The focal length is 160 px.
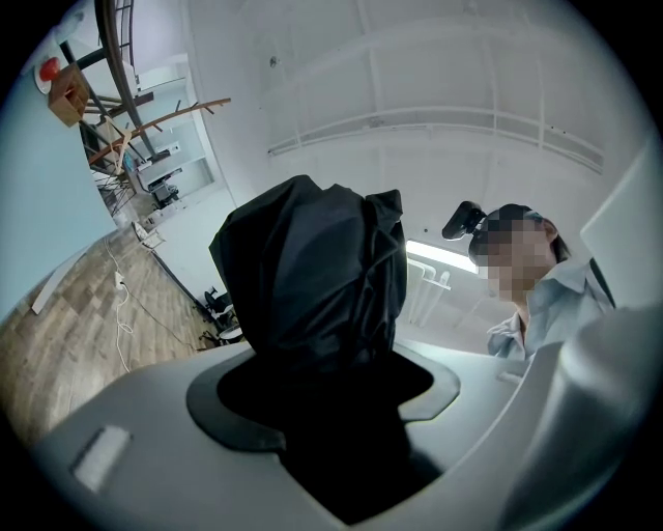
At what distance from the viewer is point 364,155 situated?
208.4cm

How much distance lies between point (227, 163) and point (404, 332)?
5039 millimetres

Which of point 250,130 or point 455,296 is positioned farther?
point 250,130

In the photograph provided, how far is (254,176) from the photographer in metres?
3.368

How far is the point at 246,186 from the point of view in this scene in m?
3.302

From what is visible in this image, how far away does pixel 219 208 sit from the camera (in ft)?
10.151

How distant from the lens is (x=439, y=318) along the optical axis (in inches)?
95.28

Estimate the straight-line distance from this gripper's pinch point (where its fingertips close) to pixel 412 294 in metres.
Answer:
2.456

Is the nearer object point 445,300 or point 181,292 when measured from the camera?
point 445,300

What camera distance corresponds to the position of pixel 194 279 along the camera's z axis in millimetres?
2961

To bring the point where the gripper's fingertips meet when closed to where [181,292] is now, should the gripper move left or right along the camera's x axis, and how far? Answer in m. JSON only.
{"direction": "left", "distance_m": 3.090}

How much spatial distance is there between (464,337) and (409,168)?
2984 mm

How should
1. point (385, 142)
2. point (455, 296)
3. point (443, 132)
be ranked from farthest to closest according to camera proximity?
point (455, 296)
point (385, 142)
point (443, 132)

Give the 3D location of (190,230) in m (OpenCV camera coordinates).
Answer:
(-3.014, -0.648, 2.778)

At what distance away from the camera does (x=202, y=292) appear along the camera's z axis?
3.142 metres

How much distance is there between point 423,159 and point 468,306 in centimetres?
226.1

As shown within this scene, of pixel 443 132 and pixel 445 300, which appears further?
pixel 445 300

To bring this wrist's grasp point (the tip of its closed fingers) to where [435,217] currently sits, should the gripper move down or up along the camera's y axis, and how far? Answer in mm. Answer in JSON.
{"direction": "up", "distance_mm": 648}

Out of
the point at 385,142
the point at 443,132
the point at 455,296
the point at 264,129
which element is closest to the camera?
the point at 443,132

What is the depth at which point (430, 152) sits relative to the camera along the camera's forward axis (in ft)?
4.800

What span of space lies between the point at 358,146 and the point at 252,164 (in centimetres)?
261.2

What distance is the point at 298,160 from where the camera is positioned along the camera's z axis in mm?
3021

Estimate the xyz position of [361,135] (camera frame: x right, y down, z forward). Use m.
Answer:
(0.490, -1.813, 1.900)

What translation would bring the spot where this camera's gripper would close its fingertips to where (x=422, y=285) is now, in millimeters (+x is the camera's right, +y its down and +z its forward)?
(1296, 298, 1843)

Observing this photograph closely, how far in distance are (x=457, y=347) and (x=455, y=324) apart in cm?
42.9

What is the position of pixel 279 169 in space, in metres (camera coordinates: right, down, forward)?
(-1.249, -2.361, 3.666)

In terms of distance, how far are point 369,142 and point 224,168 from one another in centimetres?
301.4
